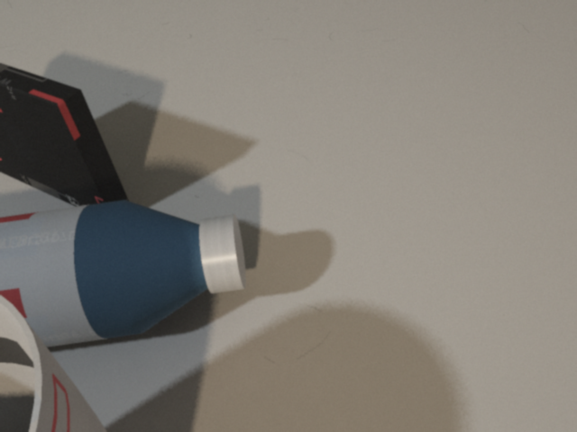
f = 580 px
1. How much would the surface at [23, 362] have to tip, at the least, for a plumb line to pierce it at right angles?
89°
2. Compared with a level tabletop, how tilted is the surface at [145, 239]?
31°
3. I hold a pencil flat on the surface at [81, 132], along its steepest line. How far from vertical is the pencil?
0°
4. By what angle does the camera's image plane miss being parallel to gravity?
46°
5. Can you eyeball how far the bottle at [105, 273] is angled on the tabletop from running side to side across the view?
5°
